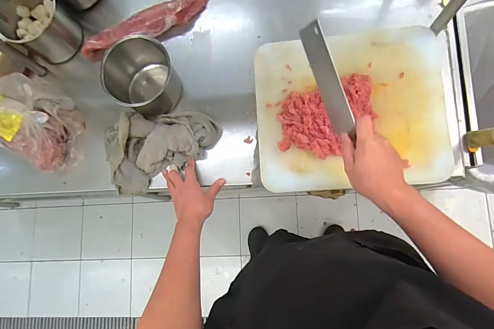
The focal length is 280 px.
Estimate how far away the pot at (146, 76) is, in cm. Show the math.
Edges: (100, 80), (181, 80)
Physical size ≈ 18.6 cm
Size in pixels = 181 - 100 = 81 px
Distance = focal length * physical size / size in pixels = 280 * 18.6 / 81 = 64.3 cm
